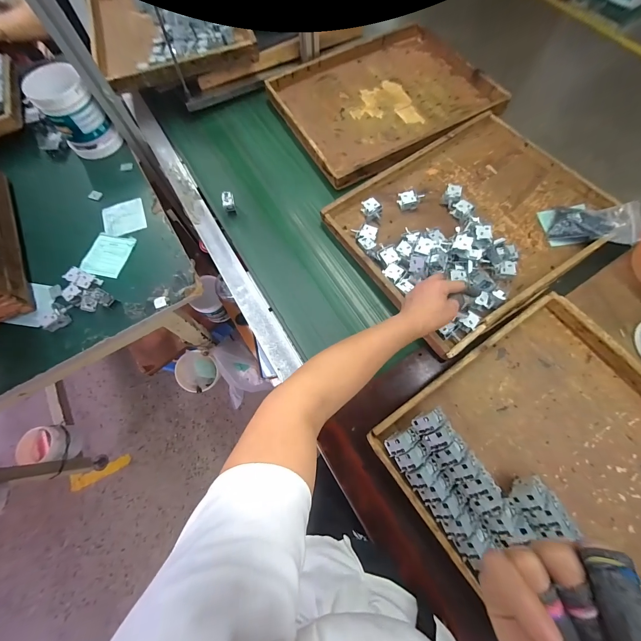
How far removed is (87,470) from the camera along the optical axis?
3.545 ft

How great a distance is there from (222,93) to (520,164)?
29.13 inches

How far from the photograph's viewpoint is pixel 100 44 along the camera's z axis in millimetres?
706

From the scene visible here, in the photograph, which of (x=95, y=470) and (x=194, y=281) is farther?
(x=95, y=470)

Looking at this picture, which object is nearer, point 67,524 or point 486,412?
point 486,412

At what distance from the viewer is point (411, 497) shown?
1.374 ft

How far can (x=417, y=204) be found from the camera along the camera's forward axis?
61.4 cm

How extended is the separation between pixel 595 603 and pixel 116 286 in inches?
28.66

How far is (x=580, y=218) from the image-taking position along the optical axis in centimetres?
53.9

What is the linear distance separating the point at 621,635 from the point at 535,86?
2.618 m

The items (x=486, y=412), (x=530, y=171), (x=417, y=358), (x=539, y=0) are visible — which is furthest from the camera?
(x=539, y=0)

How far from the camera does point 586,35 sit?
149.8 centimetres

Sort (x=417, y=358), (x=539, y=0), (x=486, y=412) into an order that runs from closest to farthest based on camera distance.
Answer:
(x=486, y=412) → (x=417, y=358) → (x=539, y=0)

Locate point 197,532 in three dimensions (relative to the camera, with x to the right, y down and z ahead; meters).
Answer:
(-0.078, 0.135, 0.179)

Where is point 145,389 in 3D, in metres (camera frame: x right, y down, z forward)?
(-0.744, 0.295, 1.200)

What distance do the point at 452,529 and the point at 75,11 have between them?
167.5 cm

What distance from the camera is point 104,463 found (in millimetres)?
1102

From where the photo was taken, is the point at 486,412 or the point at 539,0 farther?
the point at 539,0

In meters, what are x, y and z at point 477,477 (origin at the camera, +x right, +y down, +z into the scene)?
(0.219, 0.219, 0.392)

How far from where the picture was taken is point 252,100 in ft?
2.490

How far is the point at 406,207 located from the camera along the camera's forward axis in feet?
2.011

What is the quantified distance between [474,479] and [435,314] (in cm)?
23.4

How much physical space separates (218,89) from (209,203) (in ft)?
1.063
